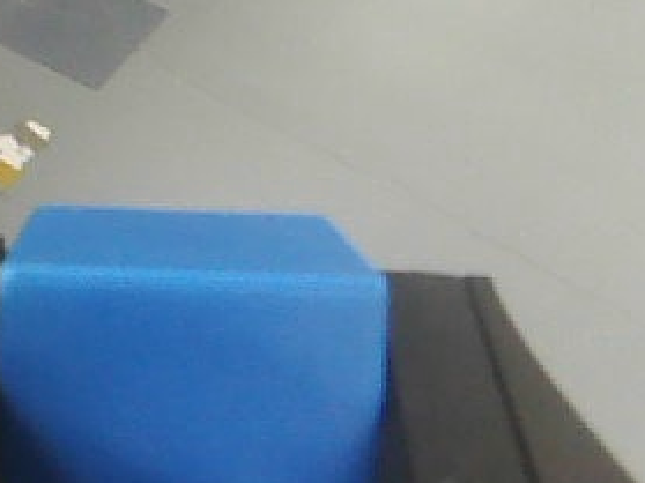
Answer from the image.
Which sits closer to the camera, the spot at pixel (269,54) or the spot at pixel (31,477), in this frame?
The nearer one is the spot at pixel (31,477).
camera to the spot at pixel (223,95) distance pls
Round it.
About 1.4 m from the camera.
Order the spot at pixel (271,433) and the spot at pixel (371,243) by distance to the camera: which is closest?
Should be the spot at pixel (271,433).
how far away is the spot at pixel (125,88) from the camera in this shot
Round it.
That's 1.4 m.
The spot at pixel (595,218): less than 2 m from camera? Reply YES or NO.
YES
